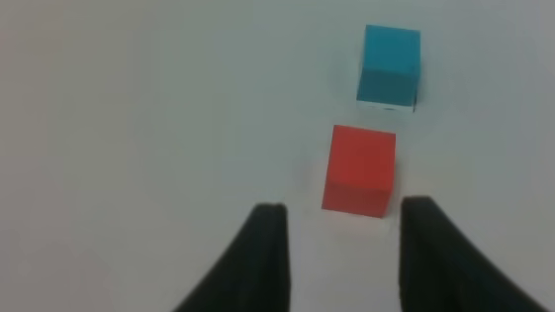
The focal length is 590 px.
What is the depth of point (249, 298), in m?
0.083
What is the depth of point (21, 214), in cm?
35.6
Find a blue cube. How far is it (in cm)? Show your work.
Position in the image: (392, 67)
Edge pixels: (386, 107), (396, 28)
Span in pixels = √((396 − 386)² + (107 − 28)²) = 80 px
True span ≈ 5.6 cm
Distance from the camera = focal length × true span / span in pixels = 590 × 5.6 / 80 = 41.3 cm
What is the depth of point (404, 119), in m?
0.416
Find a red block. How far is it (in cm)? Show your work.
Position in the image: (359, 180)
Edge pixels: (355, 213), (367, 129)
Span in pixels = √((367 − 355)² + (213 − 129)²) = 85 px
True span ≈ 5.1 cm
Distance from the camera = focal length × true span / span in pixels = 590 × 5.1 / 85 = 35.4 cm
